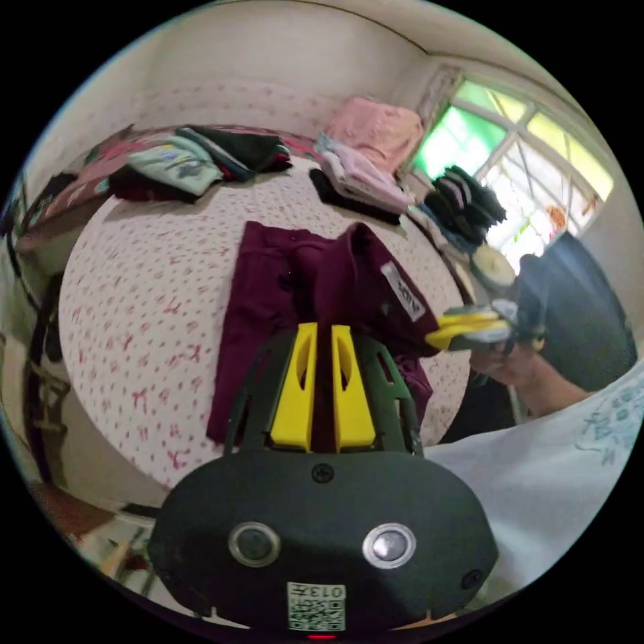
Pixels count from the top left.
camera depth of the spot at <203, 243>	0.32 metres.
range the spot at <386, 176> to the spot at <203, 243>	0.78 metres.
greater camera distance (the spot at <386, 176>, the spot at <192, 219>)	The spot at <386, 176>.
viewer distance to the spot at <447, 208>	0.72 metres.
